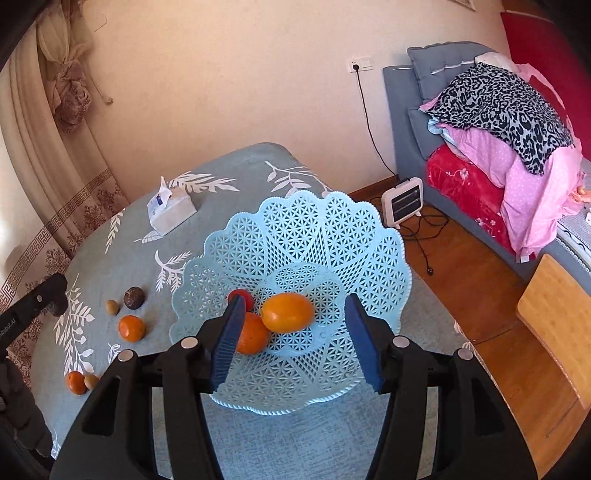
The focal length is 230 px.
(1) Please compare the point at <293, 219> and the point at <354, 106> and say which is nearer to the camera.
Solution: The point at <293, 219>
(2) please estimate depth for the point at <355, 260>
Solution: 213 mm
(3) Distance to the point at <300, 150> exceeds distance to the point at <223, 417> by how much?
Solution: 1085 mm
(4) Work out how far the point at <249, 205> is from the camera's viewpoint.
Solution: 384 mm
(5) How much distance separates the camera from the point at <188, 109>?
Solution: 915 mm
